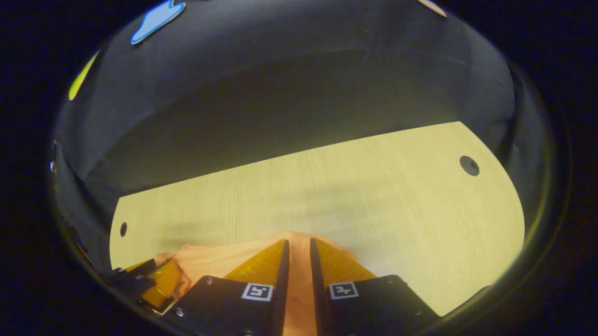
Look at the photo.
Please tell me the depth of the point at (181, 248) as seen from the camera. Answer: 25.1 cm.
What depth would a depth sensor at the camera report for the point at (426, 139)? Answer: 34.0 cm.
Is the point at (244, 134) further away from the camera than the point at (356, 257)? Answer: Yes.
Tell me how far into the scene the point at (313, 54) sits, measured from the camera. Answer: 19.6 cm.
